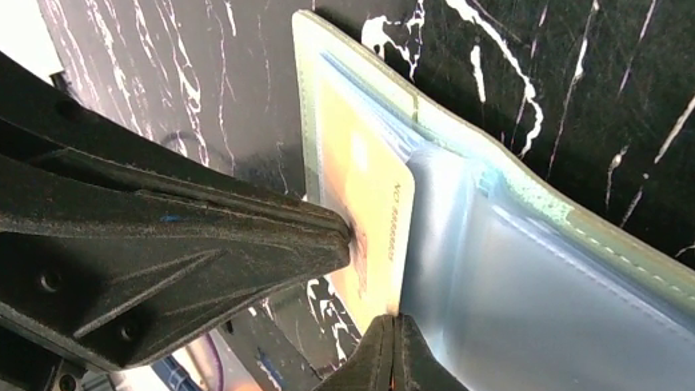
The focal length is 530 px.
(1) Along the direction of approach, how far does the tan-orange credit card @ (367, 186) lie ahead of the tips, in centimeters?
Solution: Roughly 2.6 cm
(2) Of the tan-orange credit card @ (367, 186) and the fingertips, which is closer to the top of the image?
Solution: The tan-orange credit card @ (367, 186)
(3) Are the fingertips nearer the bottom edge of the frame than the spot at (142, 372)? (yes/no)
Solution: No
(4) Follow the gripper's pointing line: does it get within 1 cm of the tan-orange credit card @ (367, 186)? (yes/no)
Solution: No
